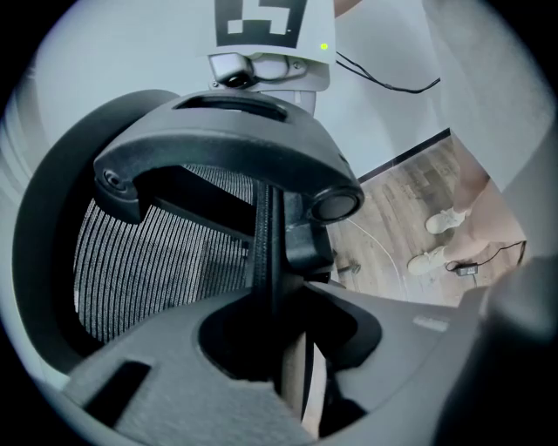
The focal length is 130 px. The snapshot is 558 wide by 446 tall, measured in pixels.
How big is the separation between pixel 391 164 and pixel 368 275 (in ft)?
2.663

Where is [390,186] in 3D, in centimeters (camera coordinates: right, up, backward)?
(78.0, 24.8, -76.5)

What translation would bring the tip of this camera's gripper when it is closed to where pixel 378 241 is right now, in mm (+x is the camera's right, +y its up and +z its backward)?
(636, -80, -633)

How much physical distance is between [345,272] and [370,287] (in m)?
0.200

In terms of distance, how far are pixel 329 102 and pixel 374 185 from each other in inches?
26.26

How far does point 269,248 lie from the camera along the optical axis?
0.254 feet

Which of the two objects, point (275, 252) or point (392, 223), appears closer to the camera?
point (275, 252)

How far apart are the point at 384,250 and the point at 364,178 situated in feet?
1.811

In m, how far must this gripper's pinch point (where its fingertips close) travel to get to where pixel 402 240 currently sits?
0.907

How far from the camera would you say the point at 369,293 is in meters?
0.684

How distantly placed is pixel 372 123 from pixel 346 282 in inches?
40.66

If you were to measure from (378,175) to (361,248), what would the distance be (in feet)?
1.892

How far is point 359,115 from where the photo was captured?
542 mm

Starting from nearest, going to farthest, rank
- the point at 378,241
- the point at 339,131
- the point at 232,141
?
the point at 232,141, the point at 339,131, the point at 378,241

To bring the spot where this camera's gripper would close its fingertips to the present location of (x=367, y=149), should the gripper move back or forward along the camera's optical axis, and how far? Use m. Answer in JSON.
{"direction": "forward", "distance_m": 0.590}

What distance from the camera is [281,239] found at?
7.9cm

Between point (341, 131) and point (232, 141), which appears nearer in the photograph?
point (232, 141)

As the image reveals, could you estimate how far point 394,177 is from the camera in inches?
29.52

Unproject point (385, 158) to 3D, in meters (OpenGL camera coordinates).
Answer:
(0.744, 0.444, -0.734)

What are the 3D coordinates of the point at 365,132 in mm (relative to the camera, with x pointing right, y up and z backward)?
(506, 529, -615)

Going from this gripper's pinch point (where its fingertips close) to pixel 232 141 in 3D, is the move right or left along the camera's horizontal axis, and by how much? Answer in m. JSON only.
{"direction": "left", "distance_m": 0.026}

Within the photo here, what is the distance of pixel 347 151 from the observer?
725 millimetres

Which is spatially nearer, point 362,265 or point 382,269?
point 382,269

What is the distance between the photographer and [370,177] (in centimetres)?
86.9

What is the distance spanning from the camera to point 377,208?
80.5cm

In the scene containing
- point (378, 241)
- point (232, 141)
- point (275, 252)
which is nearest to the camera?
point (232, 141)

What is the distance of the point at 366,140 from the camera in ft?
2.143
